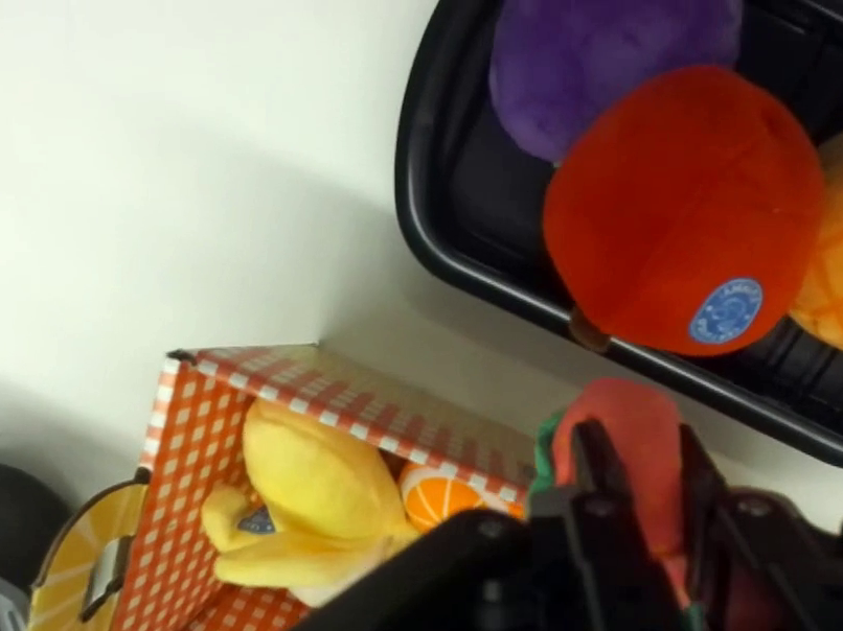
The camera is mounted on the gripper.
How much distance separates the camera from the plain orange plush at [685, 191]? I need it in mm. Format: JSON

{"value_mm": 193}

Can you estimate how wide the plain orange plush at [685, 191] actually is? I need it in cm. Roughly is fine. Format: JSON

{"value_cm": 7}

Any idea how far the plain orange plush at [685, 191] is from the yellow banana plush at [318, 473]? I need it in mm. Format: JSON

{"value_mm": 167}

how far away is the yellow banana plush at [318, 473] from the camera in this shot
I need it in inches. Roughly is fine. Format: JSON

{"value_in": 11}

